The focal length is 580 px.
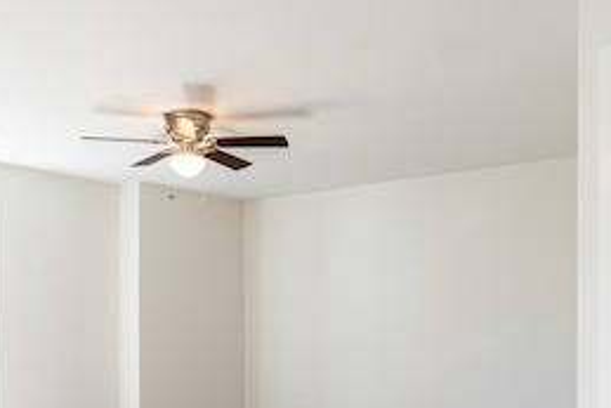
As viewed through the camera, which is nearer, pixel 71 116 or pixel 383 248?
pixel 71 116

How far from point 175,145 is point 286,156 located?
1130 millimetres

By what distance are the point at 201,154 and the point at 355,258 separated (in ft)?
7.61

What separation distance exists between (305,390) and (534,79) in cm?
346

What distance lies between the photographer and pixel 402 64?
265cm

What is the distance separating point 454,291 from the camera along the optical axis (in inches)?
182

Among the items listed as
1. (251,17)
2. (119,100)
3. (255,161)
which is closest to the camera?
(251,17)

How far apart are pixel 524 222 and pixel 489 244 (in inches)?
11.3

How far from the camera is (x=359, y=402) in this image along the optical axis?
494 centimetres

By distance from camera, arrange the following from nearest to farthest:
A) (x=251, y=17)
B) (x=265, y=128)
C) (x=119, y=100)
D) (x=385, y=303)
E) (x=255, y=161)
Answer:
1. (x=251, y=17)
2. (x=119, y=100)
3. (x=265, y=128)
4. (x=255, y=161)
5. (x=385, y=303)

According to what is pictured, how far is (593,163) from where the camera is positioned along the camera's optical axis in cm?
174

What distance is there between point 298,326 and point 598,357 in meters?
3.97

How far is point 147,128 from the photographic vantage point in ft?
11.2

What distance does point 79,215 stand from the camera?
4.70 metres

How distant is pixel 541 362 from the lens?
4186mm

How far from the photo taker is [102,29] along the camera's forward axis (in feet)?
7.30

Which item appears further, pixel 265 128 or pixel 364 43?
pixel 265 128

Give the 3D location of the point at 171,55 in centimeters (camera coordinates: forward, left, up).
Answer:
(246, 56, 57)

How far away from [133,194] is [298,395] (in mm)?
2363

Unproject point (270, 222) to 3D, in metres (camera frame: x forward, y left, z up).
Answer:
(5.74, 0.37, -0.23)

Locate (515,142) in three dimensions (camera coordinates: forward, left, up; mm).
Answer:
(3939, -1296, 337)

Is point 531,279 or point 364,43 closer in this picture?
point 364,43

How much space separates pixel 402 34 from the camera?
237 centimetres
